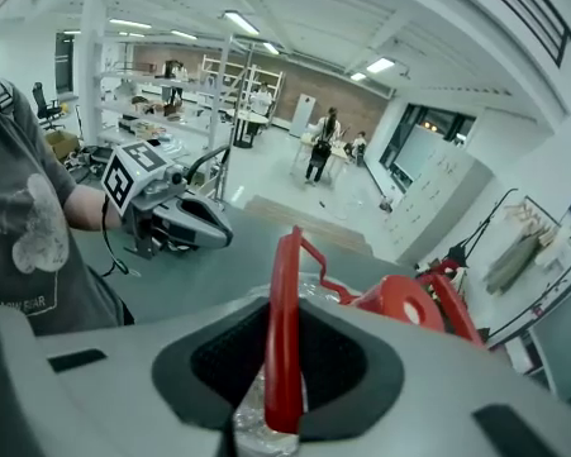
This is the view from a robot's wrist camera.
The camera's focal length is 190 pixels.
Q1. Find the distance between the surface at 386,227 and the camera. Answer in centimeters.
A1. around 333.7 centimeters

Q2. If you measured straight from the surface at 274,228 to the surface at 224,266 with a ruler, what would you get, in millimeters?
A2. around 776 millimeters

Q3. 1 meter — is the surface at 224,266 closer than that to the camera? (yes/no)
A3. no

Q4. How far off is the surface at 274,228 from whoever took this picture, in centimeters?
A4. around 222.9 centimeters

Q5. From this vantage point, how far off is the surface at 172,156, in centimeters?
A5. around 197.0 centimeters

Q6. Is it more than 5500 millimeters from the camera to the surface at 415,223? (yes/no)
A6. no

